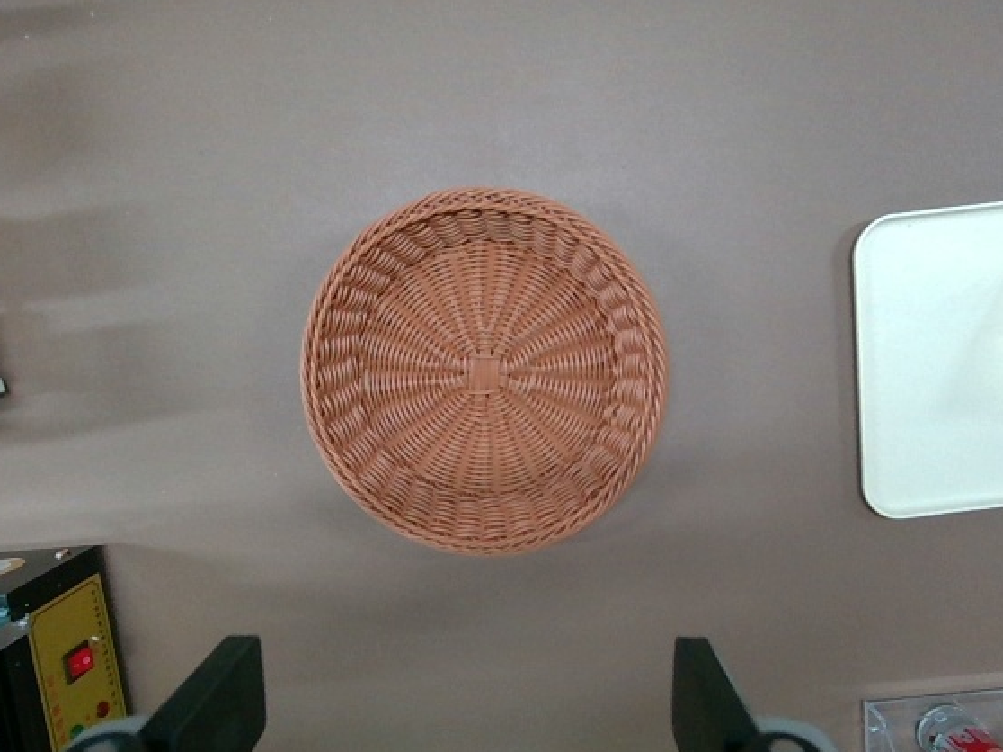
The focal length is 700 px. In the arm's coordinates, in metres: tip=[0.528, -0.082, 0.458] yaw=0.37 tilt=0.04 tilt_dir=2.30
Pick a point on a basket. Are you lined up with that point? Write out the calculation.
Basket: at (484, 367)
Going straight down, the gripper lands at: (516, 420)
Error right in the image: about -0.027 m
Error up in the image: about 0.046 m
Image right, in the arm's axes = (cos(yaw), sin(yaw)) = (cos(0.37), sin(0.37)) = (0.932, 0.362)
Image up, in the arm's axes = (-sin(yaw), cos(yaw)) = (-0.362, 0.932)
Move = error right * image right + error up * image up = -0.027 * (0.932, 0.362) + 0.046 * (-0.362, 0.932) = (-0.042, 0.033) m
Target = tip + move = (0.528, -0.082) + (-0.042, 0.033) = (0.486, -0.049) m
Distance to move = sqrt((-0.042)^2 + 0.033^2) = 0.053 m
Lined up (within 0.02 m)? 0.053 >= 0.02, so no
